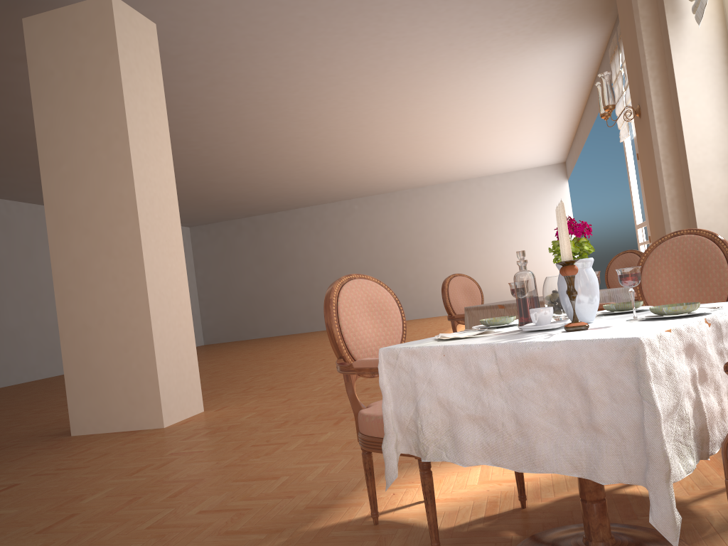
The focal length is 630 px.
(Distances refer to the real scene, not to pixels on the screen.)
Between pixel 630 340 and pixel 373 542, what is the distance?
1269 mm

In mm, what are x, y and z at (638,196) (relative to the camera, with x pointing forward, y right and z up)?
(7869, 3430, 1050)

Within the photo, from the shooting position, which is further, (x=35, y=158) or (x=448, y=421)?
(x=35, y=158)

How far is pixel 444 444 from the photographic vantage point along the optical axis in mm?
1663

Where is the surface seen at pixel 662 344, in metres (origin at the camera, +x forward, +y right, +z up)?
(1.32, 0.63, -0.13)

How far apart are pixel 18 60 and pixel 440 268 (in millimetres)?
13802

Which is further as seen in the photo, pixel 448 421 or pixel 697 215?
pixel 697 215

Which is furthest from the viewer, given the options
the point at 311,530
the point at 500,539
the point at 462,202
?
the point at 462,202

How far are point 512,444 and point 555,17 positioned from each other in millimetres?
7636

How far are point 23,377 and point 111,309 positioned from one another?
10016 mm

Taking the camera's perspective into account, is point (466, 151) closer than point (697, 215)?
No

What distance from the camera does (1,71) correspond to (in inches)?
288

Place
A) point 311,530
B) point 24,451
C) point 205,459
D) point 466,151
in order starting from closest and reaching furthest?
point 311,530, point 205,459, point 24,451, point 466,151

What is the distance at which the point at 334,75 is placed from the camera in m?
8.86

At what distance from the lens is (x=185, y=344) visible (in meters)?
5.61

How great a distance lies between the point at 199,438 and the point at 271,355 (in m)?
7.57

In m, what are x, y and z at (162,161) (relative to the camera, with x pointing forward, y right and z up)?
(5.65, -1.81, 1.07)

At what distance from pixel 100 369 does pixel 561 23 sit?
6.84 metres

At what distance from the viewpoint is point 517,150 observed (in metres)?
15.7

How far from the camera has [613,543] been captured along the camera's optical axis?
175cm

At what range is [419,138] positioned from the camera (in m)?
13.2

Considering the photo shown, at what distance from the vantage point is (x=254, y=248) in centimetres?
2072

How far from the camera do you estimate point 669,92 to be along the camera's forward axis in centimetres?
440
